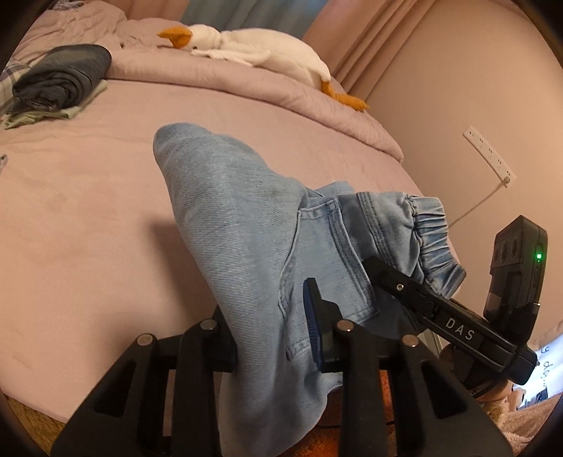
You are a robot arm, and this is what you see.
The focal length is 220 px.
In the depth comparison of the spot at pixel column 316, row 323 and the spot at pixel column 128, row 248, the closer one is the spot at pixel column 316, row 323.
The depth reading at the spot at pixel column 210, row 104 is 429 millimeters.
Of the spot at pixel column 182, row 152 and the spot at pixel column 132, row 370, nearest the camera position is the spot at pixel column 132, row 370.
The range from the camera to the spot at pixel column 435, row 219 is 150 millimeters.
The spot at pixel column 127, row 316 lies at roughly 144 millimeters from the camera.
